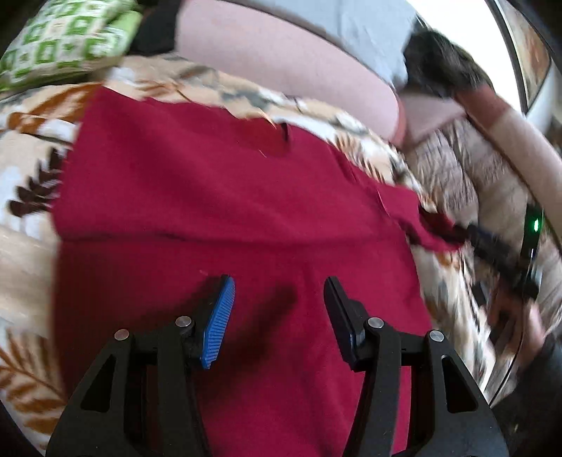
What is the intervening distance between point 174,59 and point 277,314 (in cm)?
43.5

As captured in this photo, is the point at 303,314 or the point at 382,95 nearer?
the point at 303,314

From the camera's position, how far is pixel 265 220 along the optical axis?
177 millimetres

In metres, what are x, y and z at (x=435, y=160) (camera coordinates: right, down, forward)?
(0.506, -0.223, 0.541)

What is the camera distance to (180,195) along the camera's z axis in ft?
0.476

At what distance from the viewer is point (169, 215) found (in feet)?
0.439

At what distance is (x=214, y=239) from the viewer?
0.145 meters

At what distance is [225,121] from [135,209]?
17.9 cm

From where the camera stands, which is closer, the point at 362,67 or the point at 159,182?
the point at 159,182

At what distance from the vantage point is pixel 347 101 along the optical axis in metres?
0.452

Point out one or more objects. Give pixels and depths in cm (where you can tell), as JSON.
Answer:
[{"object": "pink bolster", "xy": [281, 59], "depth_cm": 35.2}, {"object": "green patterned cushion", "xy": [63, 42]}, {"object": "leaf-patterned blanket", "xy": [31, 148]}, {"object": "dark red garment", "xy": [218, 196], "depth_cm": 16.4}]

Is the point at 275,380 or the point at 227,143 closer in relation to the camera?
the point at 275,380

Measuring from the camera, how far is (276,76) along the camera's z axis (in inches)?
14.56

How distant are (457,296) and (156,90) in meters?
0.613

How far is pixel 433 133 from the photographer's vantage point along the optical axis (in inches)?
22.02

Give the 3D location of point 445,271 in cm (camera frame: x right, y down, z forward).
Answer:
(32.4, 8.0, 32.6)

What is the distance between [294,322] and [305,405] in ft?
0.192

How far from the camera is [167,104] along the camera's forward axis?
0.709 feet
